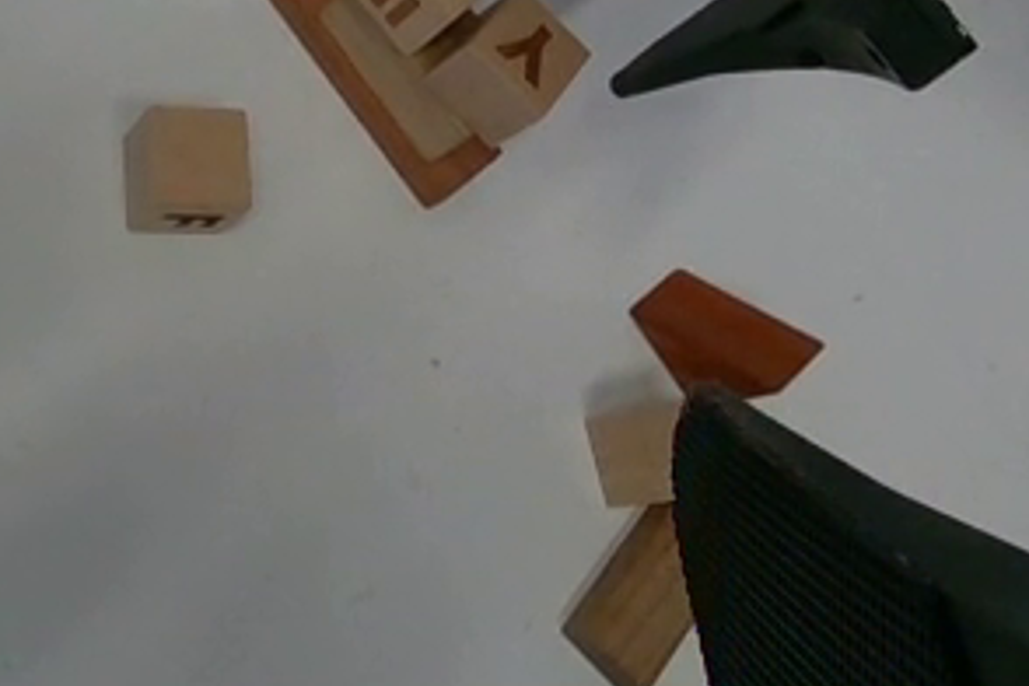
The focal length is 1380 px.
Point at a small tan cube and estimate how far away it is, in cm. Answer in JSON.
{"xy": [635, 453], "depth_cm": 43.6}
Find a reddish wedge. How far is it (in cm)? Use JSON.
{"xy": [722, 334], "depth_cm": 46.1}
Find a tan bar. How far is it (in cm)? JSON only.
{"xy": [628, 600], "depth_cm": 43.1}
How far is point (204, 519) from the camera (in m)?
0.399
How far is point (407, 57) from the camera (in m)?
0.416
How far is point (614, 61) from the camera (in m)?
0.499
